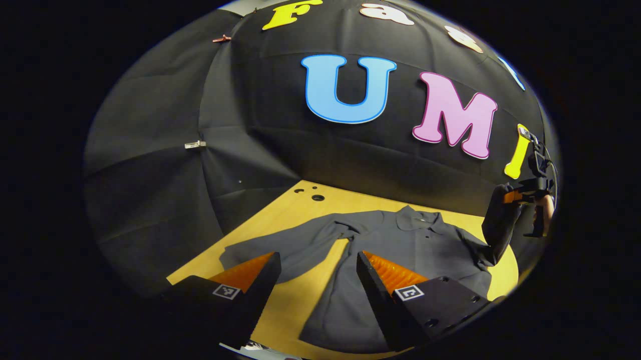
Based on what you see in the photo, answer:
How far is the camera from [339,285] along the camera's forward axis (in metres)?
0.272

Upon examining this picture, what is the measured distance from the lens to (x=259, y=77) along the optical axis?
0.508 m

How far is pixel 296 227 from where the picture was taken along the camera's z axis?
44.8cm

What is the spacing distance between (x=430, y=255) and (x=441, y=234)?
0.496ft

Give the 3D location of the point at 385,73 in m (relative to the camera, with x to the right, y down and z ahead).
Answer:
(0.217, -0.423, 0.380)

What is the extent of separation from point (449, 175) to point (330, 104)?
55.7cm

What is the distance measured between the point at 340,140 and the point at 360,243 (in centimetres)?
41.6

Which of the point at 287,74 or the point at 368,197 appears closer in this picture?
the point at 287,74

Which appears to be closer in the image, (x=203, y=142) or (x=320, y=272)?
(x=320, y=272)

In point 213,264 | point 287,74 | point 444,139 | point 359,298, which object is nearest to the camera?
point 359,298

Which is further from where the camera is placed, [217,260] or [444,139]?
[444,139]

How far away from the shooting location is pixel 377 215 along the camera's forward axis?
1.761 ft

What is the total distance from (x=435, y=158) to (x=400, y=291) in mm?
589

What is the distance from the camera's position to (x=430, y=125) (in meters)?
0.420

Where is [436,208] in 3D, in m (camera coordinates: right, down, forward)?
(0.550, 0.131, 0.609)

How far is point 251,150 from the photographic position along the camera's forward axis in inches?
27.45

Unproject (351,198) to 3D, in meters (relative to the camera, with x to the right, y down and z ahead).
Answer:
(0.132, 0.067, 0.676)

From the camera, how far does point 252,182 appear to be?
757 mm

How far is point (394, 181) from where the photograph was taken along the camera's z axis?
616 millimetres

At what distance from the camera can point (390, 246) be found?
1.327 feet

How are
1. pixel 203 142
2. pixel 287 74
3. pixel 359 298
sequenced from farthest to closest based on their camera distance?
pixel 203 142, pixel 287 74, pixel 359 298

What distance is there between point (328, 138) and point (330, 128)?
5.1cm

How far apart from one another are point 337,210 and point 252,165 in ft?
1.528
